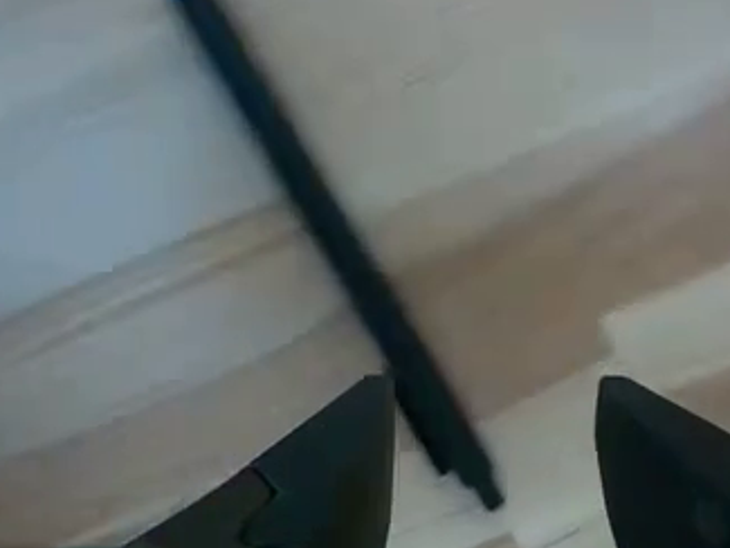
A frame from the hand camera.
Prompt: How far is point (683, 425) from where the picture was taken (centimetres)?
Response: roughly 8.4 cm

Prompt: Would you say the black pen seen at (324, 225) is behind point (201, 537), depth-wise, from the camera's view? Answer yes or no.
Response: yes

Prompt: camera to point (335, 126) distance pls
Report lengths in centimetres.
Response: roughly 16.4 cm

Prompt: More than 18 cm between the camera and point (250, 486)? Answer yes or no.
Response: no

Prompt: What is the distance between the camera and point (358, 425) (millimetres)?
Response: roughly 86 mm

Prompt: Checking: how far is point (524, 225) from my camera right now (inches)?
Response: roughly 6.6 in

